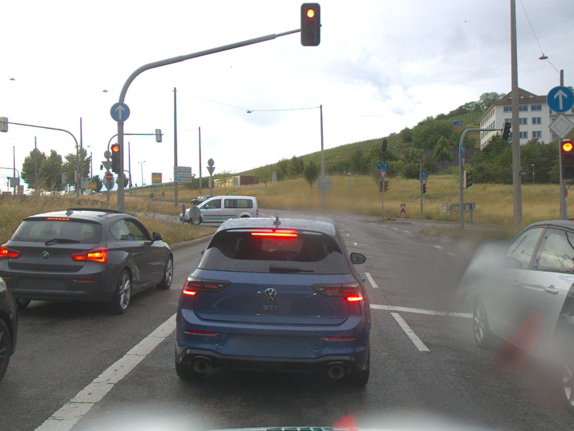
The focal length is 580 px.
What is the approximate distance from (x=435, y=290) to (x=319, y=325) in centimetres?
812

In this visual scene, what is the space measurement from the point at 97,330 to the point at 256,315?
11.3ft

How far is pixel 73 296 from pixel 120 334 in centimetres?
114

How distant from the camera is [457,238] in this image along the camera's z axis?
84.5 ft

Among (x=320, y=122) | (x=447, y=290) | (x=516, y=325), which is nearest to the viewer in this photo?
(x=516, y=325)

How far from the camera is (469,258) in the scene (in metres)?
20.3

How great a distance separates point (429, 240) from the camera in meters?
27.2

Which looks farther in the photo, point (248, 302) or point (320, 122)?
point (320, 122)

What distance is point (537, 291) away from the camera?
5510 millimetres

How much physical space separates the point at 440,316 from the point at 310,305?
499 centimetres

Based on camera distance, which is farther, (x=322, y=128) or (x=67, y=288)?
(x=322, y=128)

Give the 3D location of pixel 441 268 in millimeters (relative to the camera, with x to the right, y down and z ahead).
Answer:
(4467, 1466, 16835)

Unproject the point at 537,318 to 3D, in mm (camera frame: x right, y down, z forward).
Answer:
(2367, 926, 5490)

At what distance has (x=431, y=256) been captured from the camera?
798 inches

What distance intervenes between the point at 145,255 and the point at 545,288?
6.19 meters

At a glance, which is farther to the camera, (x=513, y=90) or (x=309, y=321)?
(x=513, y=90)

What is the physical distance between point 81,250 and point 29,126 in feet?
120

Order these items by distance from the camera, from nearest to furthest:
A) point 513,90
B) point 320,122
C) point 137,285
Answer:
1. point 137,285
2. point 513,90
3. point 320,122

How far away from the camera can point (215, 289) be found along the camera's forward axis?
479cm

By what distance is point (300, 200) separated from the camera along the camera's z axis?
7557cm

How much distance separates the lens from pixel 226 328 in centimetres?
467

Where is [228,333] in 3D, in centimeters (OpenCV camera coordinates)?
(-48, 91, 471)

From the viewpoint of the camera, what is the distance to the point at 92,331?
7.58 meters
